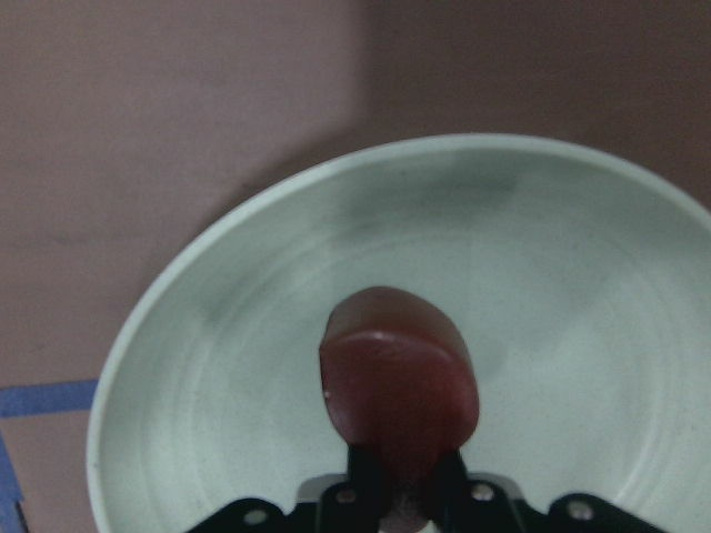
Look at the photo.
The scene depth at the dark reddish-brown oval bun at (400, 383) is 129 mm.
Between point (98, 106) and point (596, 290), the one that lies farther from the camera is point (596, 290).
Measured point to point, the dark reddish-brown oval bun at (400, 383) and point (602, 218) are 70 mm apart.
The estimated distance from point (108, 283) to point (596, 290) is 141 mm.
In camera coordinates, point (602, 218) has a depth of 137 mm.
